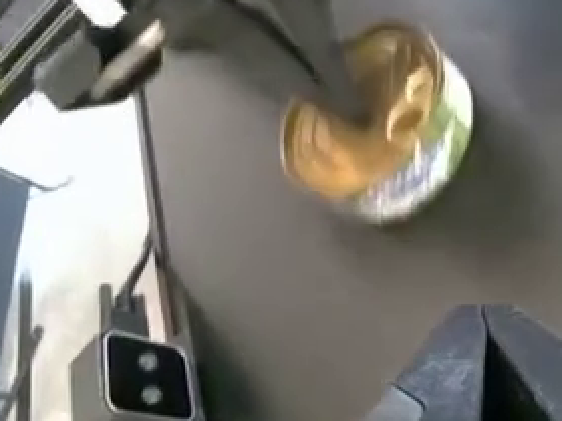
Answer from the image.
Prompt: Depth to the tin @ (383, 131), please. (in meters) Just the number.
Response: 0.280

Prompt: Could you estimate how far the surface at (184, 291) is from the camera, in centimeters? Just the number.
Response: 37.7

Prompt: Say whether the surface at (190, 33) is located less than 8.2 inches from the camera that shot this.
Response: no

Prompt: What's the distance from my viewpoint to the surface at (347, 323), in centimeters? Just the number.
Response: 28.1

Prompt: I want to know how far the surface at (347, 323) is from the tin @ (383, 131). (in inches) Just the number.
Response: 3.3

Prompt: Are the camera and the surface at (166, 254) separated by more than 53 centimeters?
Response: no

